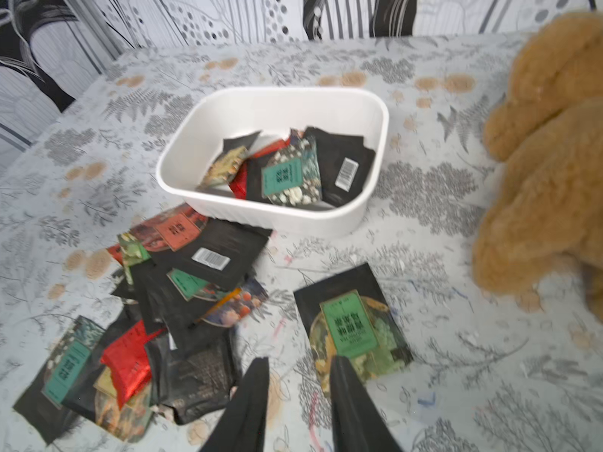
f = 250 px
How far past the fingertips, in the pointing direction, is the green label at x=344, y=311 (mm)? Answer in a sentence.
Looking down the gripper's axis, the fingertips are behind the green label at x=344, y=311 by 113 millimetres.

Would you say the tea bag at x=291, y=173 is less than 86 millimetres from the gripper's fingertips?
No.

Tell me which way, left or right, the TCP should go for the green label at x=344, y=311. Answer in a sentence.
To grasp the green label at x=344, y=311, the jaws have to slide right.

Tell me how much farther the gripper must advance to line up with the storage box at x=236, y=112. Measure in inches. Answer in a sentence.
For the fingertips to be even with the storage box at x=236, y=112, the arm must advance 12.8 inches.

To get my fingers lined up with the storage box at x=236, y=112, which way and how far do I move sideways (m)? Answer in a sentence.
The side-to-side move that centers the gripper on the storage box at x=236, y=112 is 0.093 metres left.

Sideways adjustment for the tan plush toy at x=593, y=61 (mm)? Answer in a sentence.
Laterally, the tan plush toy at x=593, y=61 lies away from the gripper tips by 225 millimetres right.

